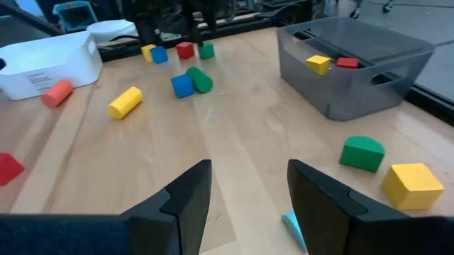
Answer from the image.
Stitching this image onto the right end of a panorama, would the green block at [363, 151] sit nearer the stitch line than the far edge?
No
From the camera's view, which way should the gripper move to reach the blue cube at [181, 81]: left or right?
Left
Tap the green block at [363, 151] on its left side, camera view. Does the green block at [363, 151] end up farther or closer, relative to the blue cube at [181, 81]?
Farther
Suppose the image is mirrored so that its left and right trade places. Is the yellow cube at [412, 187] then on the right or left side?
Left
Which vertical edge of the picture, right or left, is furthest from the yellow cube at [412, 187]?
Left
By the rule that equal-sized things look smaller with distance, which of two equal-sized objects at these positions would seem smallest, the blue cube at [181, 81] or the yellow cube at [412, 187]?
The blue cube
